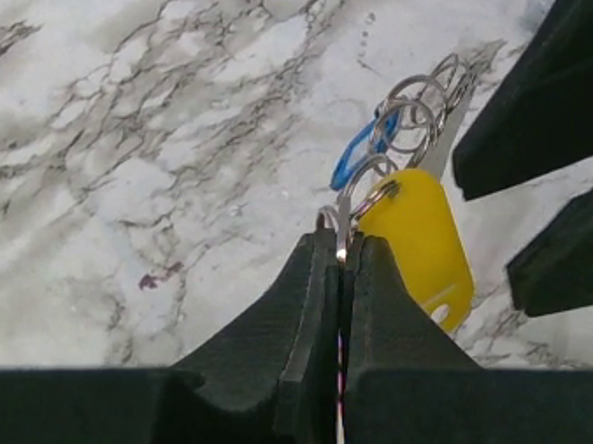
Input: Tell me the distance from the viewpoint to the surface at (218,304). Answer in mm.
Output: From the lens, the surface at (218,304) is about 392 mm away.
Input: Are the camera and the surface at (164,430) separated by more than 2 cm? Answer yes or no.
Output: yes
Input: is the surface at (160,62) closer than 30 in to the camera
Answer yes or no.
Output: yes
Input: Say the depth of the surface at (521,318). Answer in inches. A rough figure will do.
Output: The depth of the surface at (521,318) is 16 in.
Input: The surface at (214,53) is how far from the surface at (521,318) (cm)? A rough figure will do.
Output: The distance separating the surface at (521,318) and the surface at (214,53) is roughly 25 cm.
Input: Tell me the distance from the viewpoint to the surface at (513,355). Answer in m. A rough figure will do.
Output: The z-distance from the camera to the surface at (513,355) is 0.41 m.
